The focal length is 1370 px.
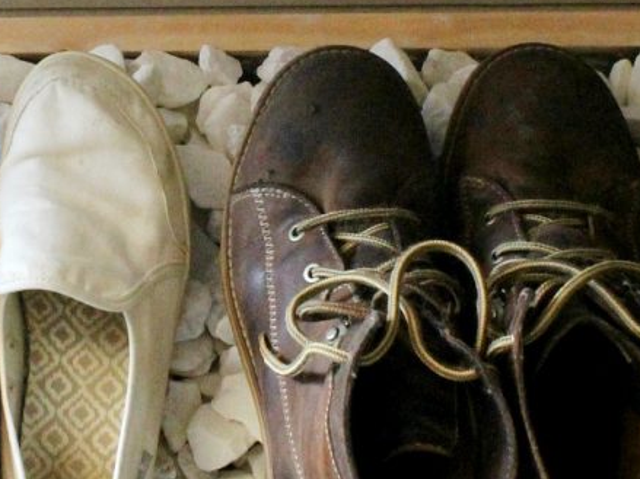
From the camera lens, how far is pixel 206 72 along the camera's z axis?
1074 mm

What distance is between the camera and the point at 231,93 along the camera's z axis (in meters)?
1.07

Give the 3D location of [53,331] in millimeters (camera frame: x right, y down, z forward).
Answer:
(-191, 66, 984)

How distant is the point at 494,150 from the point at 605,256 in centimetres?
13

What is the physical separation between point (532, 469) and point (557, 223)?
0.21m

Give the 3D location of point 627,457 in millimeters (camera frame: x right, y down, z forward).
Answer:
(191, 136, 845)

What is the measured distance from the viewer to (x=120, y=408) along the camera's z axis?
38.1 inches

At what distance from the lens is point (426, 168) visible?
3.32 ft

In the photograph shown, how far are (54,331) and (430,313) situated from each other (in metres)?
0.29

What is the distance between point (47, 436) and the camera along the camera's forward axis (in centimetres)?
96

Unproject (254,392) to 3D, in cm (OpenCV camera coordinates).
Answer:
(-5, 11, 98)

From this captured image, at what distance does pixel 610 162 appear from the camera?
101 cm

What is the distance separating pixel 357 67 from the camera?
3.37 ft

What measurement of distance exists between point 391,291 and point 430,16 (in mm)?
344

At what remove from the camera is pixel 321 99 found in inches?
39.7

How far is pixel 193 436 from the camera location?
3.28ft

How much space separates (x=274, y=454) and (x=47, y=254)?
0.67 feet

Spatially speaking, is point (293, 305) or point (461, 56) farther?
point (461, 56)

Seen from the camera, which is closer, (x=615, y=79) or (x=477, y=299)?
(x=477, y=299)

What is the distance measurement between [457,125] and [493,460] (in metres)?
0.33
